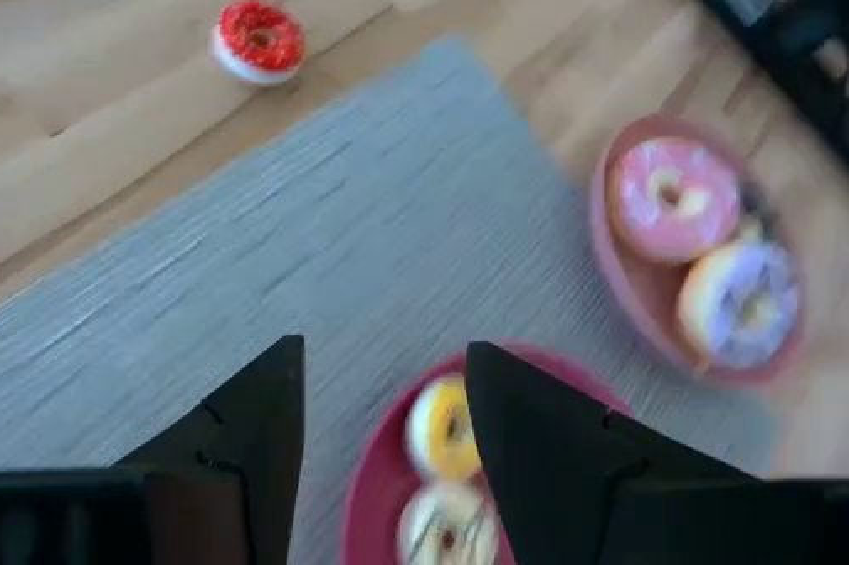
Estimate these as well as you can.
In a pixel editor, which arrow, right or left, would you hold to drag a marker placed on the tiny red donut at 259,27 over to the cream sprinkled donut at 737,306?
Answer: right
If the cream sprinkled donut at 737,306 were turned to face the tiny red donut at 259,27, would it be facing to the right or left in the photo?
Answer: left
